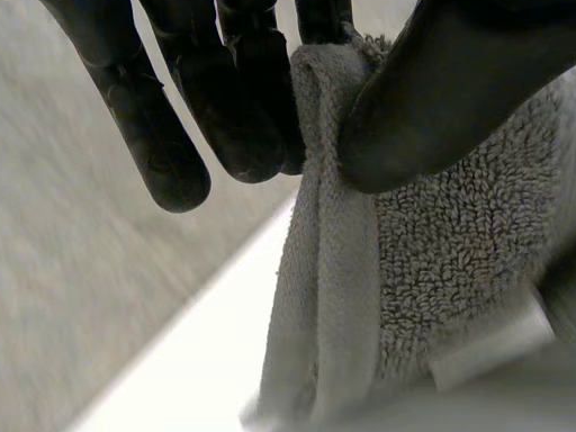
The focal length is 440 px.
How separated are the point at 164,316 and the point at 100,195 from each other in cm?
17.0

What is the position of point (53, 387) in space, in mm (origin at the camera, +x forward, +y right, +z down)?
(498, -256, 187)

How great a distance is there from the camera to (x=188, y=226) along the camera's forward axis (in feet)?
1.948

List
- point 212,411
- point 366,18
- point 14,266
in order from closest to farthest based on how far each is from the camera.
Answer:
point 212,411
point 14,266
point 366,18

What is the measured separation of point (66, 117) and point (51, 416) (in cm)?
34.1

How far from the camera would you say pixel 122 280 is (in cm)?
54.6

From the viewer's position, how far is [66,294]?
0.517m

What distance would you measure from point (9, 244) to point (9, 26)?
0.851ft

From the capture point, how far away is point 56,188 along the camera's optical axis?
1.731 feet

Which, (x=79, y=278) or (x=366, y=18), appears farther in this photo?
(x=366, y=18)

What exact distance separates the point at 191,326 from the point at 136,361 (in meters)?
0.095

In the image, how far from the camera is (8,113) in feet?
1.690

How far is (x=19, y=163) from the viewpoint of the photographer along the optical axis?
1.684ft

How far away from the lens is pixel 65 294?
0.516 m

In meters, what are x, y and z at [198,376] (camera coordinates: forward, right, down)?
(0.365, -0.072, 0.130)

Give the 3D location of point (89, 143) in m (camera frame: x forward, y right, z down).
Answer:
(0.551, -0.244, -0.090)

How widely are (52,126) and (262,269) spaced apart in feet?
1.008

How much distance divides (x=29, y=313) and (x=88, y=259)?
3.18 inches

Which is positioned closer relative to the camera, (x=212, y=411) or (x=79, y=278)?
(x=212, y=411)

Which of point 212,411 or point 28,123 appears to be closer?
point 212,411

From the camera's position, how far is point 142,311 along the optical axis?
0.552 meters

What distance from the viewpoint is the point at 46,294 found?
50.8 cm

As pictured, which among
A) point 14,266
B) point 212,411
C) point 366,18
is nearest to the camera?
point 212,411
